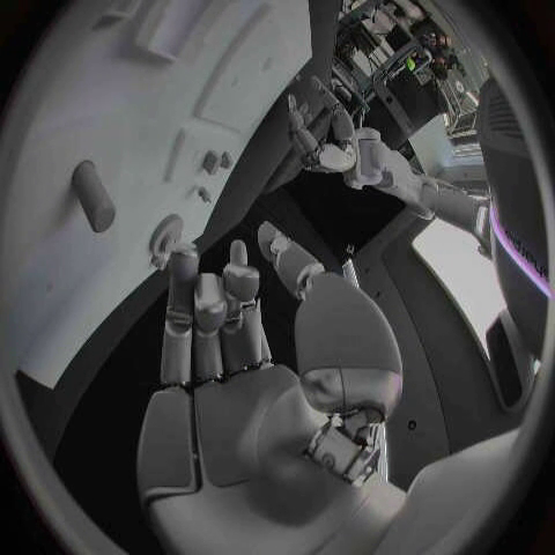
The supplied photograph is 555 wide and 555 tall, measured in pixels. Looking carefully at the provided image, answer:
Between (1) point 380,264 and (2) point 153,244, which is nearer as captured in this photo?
(2) point 153,244

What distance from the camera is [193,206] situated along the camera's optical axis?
23.6cm

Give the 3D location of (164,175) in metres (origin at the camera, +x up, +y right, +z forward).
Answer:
(0.089, -0.119, 0.131)

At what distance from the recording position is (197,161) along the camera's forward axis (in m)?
0.16

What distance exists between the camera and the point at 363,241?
2.98 meters

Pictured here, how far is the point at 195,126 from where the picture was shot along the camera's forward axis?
0.395 ft

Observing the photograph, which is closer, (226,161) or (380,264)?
(226,161)

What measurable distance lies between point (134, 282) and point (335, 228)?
10.838ft

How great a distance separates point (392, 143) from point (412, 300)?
1.74 metres

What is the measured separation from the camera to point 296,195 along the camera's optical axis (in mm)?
2927

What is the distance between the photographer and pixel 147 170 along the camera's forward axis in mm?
105

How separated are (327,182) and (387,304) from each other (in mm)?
2070

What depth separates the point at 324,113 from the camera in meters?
0.60

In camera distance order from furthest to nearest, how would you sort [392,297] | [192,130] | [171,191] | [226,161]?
1. [392,297]
2. [226,161]
3. [171,191]
4. [192,130]

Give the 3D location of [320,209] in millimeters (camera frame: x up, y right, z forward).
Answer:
(1078, 941, 2948)

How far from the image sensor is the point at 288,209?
2.58m

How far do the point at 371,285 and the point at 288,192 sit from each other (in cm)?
208.5

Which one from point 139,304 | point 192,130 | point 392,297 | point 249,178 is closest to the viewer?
point 192,130

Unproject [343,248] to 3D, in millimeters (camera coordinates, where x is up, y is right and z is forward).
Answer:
(492, 1496, 3121)

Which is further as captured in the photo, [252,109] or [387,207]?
[387,207]

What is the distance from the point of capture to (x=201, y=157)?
161 millimetres

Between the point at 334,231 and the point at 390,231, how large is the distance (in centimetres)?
117.0

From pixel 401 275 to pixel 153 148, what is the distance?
2799mm
